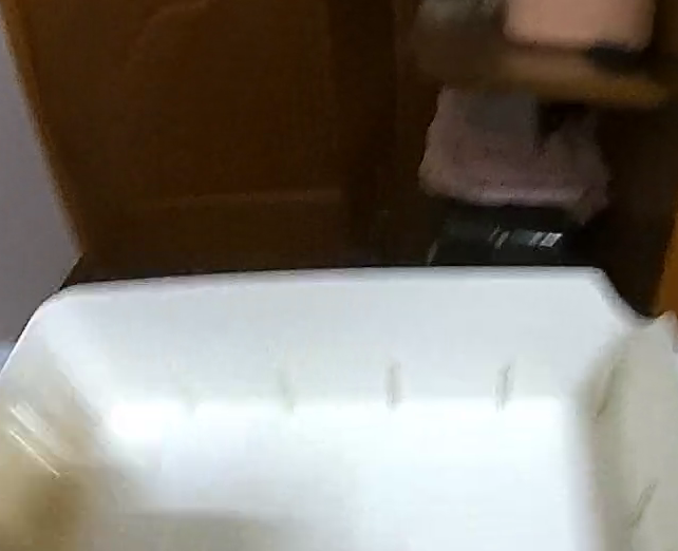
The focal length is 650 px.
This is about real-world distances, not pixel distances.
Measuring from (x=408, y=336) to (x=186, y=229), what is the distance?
1.332 m

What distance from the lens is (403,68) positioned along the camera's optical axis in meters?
1.235

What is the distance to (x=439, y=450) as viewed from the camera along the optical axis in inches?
12.73

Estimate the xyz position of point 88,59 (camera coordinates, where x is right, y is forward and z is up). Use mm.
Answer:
(-564, 1327, 507)

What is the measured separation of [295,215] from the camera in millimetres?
1505

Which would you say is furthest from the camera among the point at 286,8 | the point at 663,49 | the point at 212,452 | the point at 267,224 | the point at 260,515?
the point at 267,224

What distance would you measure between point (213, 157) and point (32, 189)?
1.495 ft

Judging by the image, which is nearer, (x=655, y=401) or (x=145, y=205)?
(x=655, y=401)

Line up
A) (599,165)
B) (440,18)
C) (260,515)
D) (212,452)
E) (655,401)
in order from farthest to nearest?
(599,165), (440,18), (212,452), (260,515), (655,401)

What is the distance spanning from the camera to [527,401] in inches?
13.21

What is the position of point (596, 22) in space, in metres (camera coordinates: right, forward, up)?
(0.284, 0.676, 0.311)

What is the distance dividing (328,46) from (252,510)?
110.2 centimetres

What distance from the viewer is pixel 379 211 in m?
1.465

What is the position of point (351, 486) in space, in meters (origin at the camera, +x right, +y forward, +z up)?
(0.005, 0.312, -0.105)

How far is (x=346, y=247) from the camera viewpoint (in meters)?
1.540

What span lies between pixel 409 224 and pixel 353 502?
1197mm

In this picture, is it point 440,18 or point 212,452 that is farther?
point 440,18

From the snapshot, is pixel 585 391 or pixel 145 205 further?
pixel 145 205

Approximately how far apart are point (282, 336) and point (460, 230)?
69.7cm

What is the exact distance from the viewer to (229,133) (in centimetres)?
140.4

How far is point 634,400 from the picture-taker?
28.0cm

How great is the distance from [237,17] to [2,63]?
553 millimetres

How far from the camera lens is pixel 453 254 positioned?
101.7cm
